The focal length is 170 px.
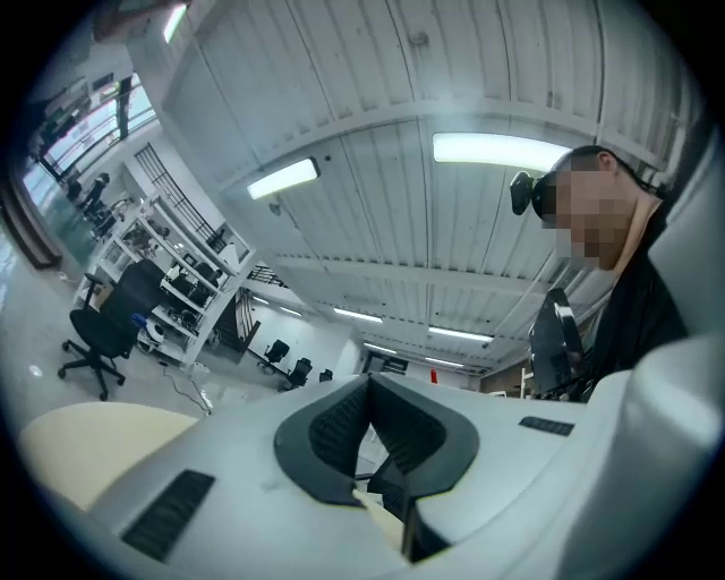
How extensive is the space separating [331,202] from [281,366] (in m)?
5.357

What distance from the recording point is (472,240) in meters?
1.756

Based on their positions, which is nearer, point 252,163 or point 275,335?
point 252,163

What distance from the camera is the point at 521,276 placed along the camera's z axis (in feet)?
6.018

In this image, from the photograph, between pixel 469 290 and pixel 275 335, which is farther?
pixel 275 335

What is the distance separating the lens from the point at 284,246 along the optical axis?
3.306 m

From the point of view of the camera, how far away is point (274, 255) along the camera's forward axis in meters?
3.740

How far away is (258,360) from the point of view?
5.053 meters

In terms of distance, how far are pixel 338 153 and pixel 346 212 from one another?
74.3 cm

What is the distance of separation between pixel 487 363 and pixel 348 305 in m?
4.823

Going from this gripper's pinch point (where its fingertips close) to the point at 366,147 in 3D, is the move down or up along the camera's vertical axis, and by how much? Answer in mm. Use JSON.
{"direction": "up", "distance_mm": 1349}

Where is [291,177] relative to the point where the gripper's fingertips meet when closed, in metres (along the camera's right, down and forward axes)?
(-0.740, -1.127, 1.321)

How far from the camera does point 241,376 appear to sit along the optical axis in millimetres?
3355

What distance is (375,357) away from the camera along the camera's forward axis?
6389 millimetres

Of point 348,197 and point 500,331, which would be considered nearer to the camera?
point 348,197

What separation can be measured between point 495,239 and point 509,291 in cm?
77.3

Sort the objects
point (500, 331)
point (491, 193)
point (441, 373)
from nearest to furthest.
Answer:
1. point (491, 193)
2. point (500, 331)
3. point (441, 373)

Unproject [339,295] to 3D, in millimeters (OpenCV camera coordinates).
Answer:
(-694, 209, 4304)

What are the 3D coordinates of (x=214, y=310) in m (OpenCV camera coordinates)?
(-2.803, 0.446, 2.541)

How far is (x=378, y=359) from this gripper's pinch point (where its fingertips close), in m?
6.825

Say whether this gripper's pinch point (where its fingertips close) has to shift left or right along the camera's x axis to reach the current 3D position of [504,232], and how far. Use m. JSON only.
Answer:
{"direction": "right", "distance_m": 1.467}

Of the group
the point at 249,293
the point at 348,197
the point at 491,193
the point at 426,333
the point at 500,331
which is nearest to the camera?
the point at 491,193

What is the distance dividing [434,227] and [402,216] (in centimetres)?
38.2

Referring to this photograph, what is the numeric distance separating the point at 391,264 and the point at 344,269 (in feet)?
2.632

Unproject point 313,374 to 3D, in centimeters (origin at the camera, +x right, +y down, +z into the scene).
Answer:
(-163.9, 269.2, 480.3)

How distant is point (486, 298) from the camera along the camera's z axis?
2454 mm

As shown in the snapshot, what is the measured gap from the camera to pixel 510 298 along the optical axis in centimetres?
222.2
